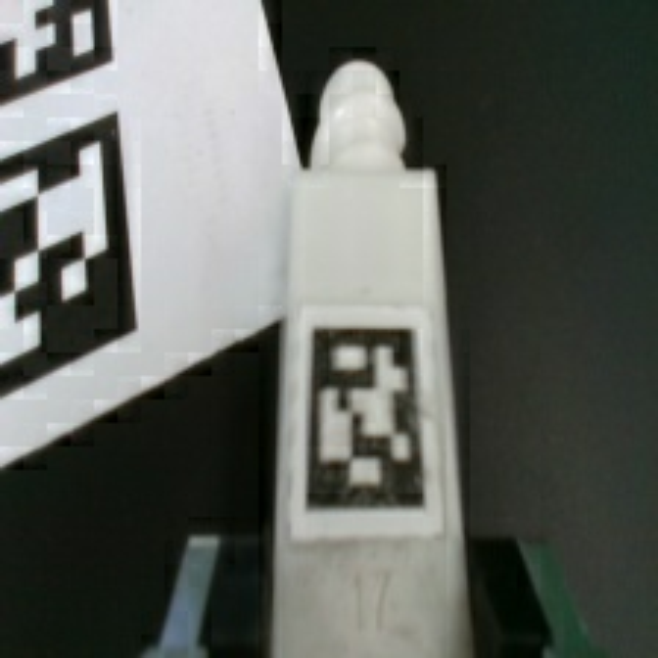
[request] Could you estimate how far the white block leg at (368, 295) is from the camera?
[A] 7.9 centimetres
[B] 5.1 centimetres
[C] 3.3 centimetres
[D] 12.2 centimetres
[reply] A
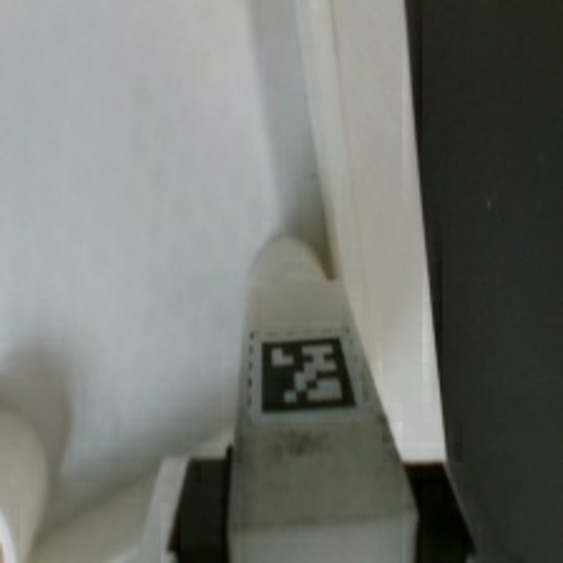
[request] Could you estimate how far pixel (89, 343) is from the camera?
[A] 20.6 centimetres
[B] 28.9 centimetres
[C] 14.7 centimetres
[reply] C
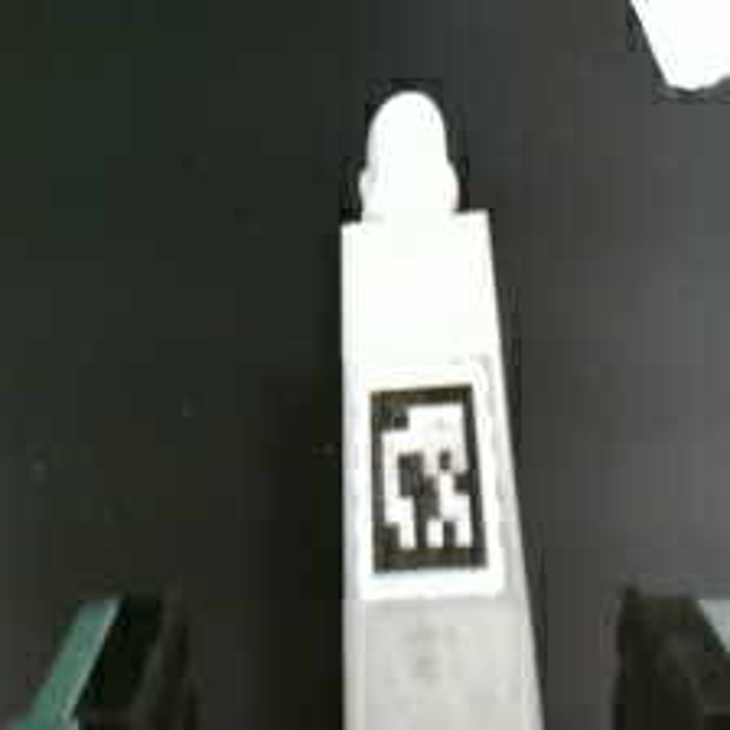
[request] Could you estimate how far the leg at (418, 408) is from the camera?
[A] 9.7 centimetres
[B] 16.8 centimetres
[reply] A
